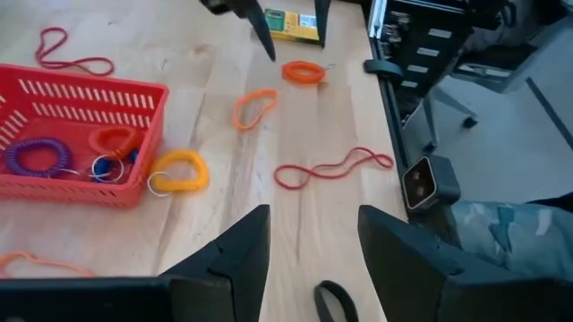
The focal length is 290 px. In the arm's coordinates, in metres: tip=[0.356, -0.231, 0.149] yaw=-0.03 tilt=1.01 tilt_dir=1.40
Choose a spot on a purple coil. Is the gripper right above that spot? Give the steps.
Purple coil: at (34, 143)
Spot straight below the gripper: (261, 301)
Error right in the image ≈ -0.216 m
Error up in the image ≈ 0.123 m
Image right, in the arm's axes = (cos(yaw), sin(yaw)) = (cos(-0.03), sin(-0.03)) = (1.000, -0.030)
Image up, in the arm's axes = (-sin(yaw), cos(yaw)) = (0.030, 1.000)
Move = error right × image right + error up × image up = -0.216 × (1.000, -0.030) + 0.123 × (0.030, 1.000) = (-0.212, 0.129) m
New position = tip + move = (0.356, -0.231) + (-0.212, 0.129) = (0.144, -0.102) m
Length of the move = √((-0.212)² + 0.129²) = 0.248 m
Lined up (within 0.02 m)? 0.248 ≥ 0.02, so no
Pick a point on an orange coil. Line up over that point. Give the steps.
Orange coil: at (267, 92)
Spot straight below the gripper: (261, 301)
Error right in the image ≈ -0.007 m, ignoring height (the point only appears right of the landing spot because of the viewpoint)
Error up in the image ≈ 0.239 m
Image right, in the arm's axes = (cos(yaw), sin(yaw)) = (cos(-0.03), sin(-0.03)) = (1.000, -0.030)
Image up, in the arm's axes = (-sin(yaw), cos(yaw)) = (0.030, 1.000)
Move = error right × image right + error up × image up = -0.007 × (1.000, -0.030) + 0.239 × (0.030, 1.000) = (0.000, 0.239) m
New position = tip + move = (0.356, -0.231) + (0.000, 0.239) = (0.356, 0.008) m
Length of the move = √(0.000² + 0.239²) = 0.239 m
Already lined up (within 0.02 m)? 0.239 ≥ 0.02, so no
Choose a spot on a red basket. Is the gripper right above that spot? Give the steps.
Red basket: at (58, 105)
Spot straight below the gripper: (261, 301)
Error right in the image ≈ -0.208 m
Error up in the image ≈ 0.161 m
Image right, in the arm's axes = (cos(yaw), sin(yaw)) = (cos(-0.03), sin(-0.03)) = (1.000, -0.030)
Image up, in the arm's axes = (-sin(yaw), cos(yaw)) = (0.030, 1.000)
Move = error right × image right + error up × image up = -0.208 × (1.000, -0.030) + 0.161 × (0.030, 1.000) = (-0.203, 0.167) m
New position = tip + move = (0.356, -0.231) + (-0.203, 0.167) = (0.153, -0.064) m
Length of the move = √((-0.203)² + 0.167²) = 0.263 m
Lined up (within 0.02 m)? 0.263 ≥ 0.02, so no
